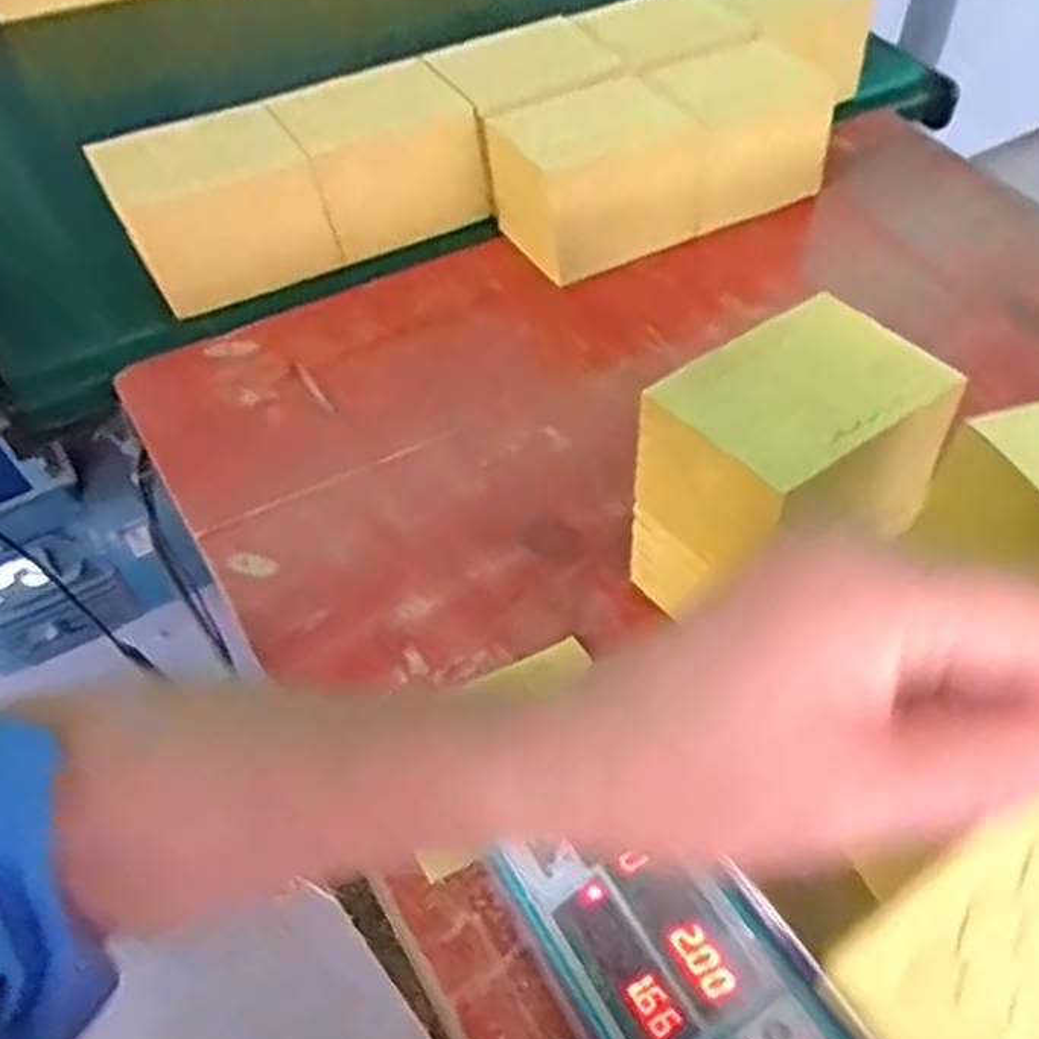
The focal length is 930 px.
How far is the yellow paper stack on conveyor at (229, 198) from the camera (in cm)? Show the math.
Opposite edges: (127, 237), (312, 172)
True span ≈ 18.0 cm
Span in the image = sqrt((312 - 127)^2 + (237 - 172)^2) = 196 px
Depth = focal length * true span / span in the image = 930 * 18.0 / 196 = 85.4 cm
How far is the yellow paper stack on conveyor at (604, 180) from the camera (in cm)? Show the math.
Opposite edges: (495, 214), (700, 146)
True span ≈ 20.9 cm
Span in the image = sqrt((700 - 495)^2 + (214 - 146)^2) = 216 px
Depth = focal length * true span / span in the image = 930 * 20.9 / 216 = 90.0 cm
